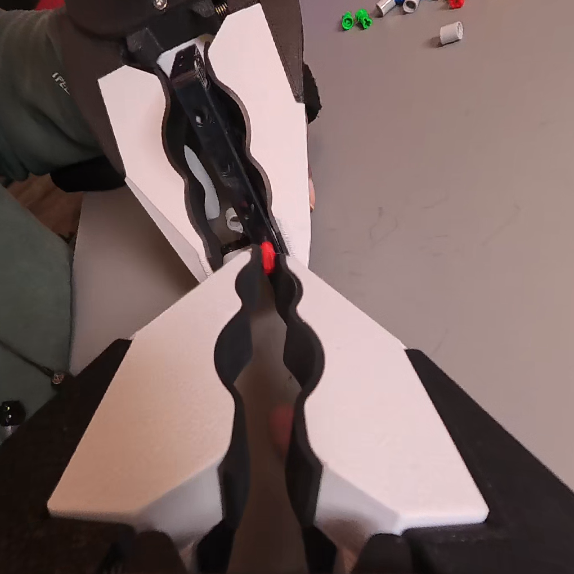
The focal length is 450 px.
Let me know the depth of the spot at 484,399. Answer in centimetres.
13.3 cm.
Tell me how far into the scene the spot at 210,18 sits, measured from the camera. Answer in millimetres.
173 mm.
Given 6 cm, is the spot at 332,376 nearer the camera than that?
No.
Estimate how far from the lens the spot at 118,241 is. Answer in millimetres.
311 mm.
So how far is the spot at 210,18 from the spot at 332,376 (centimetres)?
15.1 cm.
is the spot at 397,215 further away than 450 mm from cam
No.
